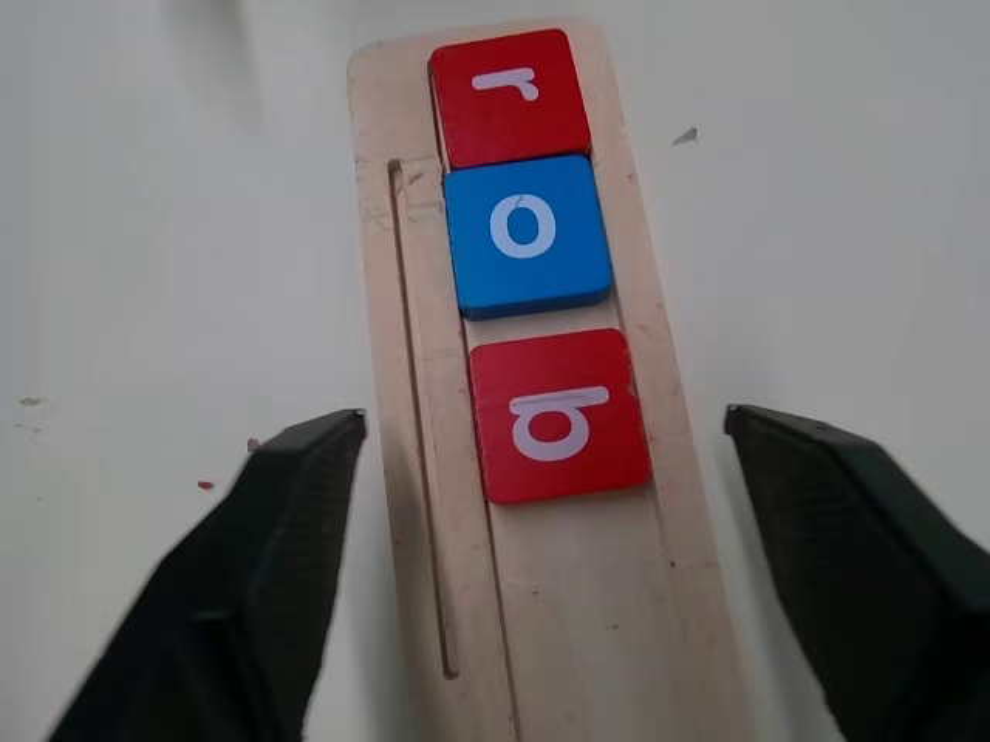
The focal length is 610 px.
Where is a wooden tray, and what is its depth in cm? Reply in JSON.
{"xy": [565, 619], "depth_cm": 11.2}
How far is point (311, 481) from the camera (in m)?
0.076
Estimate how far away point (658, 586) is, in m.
0.113
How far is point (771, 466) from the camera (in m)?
0.089
